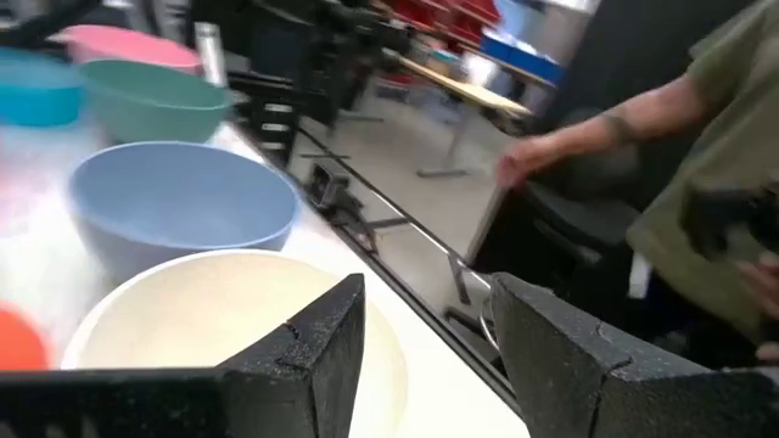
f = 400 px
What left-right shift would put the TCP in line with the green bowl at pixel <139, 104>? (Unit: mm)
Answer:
Left 266 millimetres
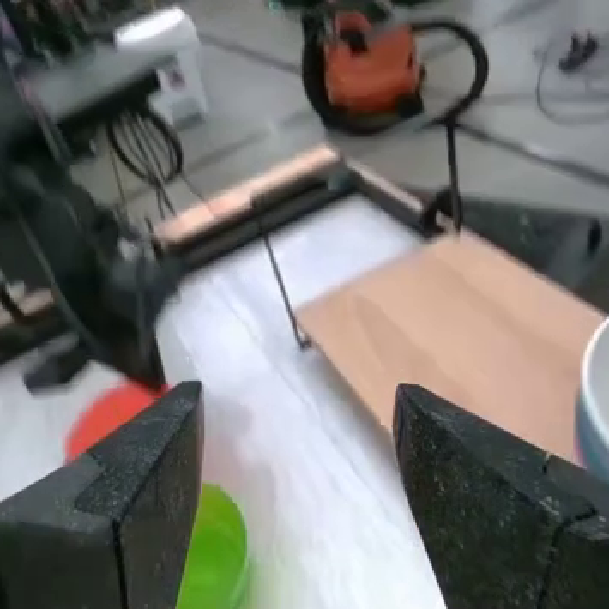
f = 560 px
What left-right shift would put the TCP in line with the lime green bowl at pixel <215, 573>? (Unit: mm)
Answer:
Left 36 millimetres
